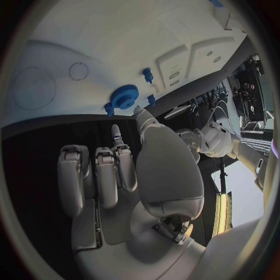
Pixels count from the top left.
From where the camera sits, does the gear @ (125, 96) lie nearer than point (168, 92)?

yes

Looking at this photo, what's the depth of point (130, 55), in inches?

About 3.0 in from the camera.

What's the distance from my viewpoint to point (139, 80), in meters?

0.135 m from the camera.

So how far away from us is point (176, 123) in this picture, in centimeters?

That's 209.8 cm.

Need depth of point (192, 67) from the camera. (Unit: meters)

Point (192, 67) sits about 0.120 m away.

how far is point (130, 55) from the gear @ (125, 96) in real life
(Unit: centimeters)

The distance is about 7.2 cm.

